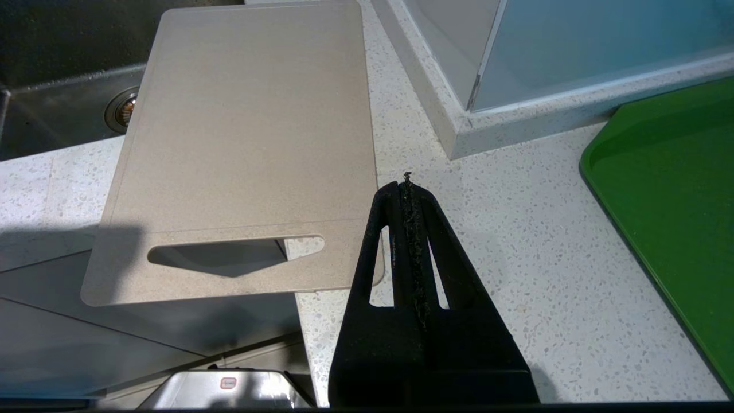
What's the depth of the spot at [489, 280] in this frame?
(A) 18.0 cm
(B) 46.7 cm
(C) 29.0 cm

(C)

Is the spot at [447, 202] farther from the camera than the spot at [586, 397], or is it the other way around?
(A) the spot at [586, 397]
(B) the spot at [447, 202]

(B)

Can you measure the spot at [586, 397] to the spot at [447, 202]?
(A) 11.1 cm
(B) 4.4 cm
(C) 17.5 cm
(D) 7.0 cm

(C)

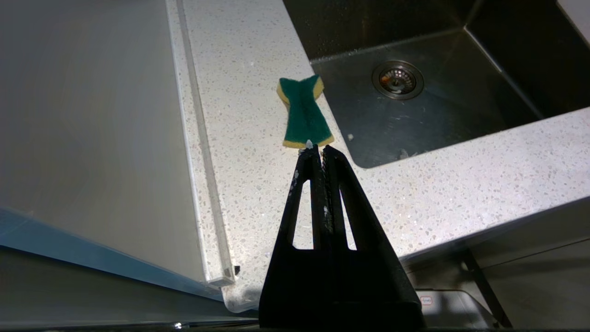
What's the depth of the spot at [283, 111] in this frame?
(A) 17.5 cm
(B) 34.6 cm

(B)

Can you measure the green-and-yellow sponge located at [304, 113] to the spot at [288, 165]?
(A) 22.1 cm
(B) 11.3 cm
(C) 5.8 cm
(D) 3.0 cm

(C)

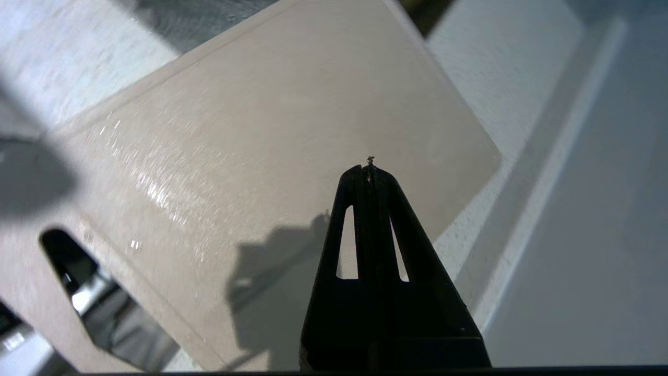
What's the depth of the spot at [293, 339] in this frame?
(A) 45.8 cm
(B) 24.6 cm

(B)

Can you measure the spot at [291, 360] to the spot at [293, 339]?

1.5 cm

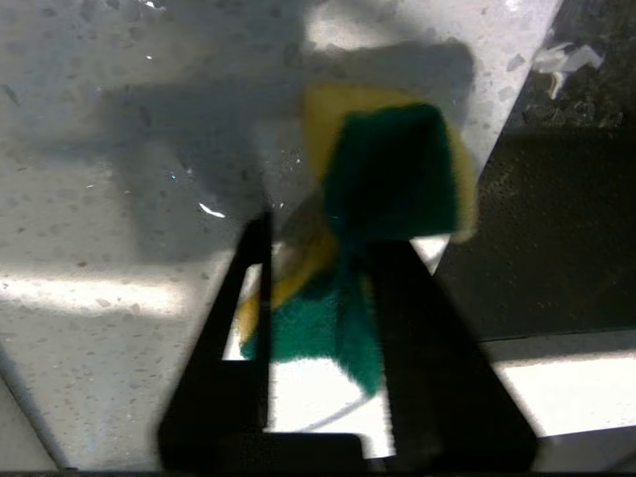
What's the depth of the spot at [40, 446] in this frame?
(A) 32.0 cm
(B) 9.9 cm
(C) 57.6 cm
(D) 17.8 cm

(D)

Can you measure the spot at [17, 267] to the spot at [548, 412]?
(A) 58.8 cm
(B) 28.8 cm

(B)

